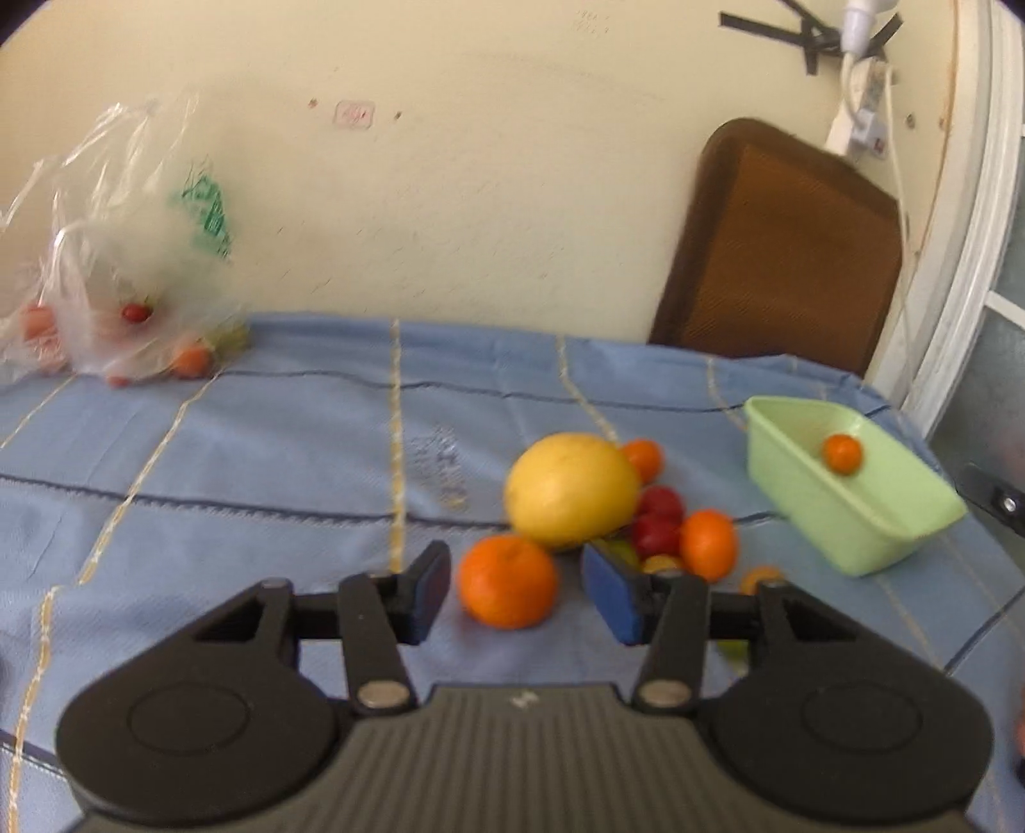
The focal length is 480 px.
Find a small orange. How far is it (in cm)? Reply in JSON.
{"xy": [649, 455], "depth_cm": 30.0}
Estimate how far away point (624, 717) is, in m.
0.055
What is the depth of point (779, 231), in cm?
42.8
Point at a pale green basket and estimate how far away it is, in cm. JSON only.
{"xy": [866, 521], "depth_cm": 22.4}
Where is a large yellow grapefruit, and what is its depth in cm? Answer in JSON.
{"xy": [571, 490], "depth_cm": 20.9}
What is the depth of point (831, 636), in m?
0.071
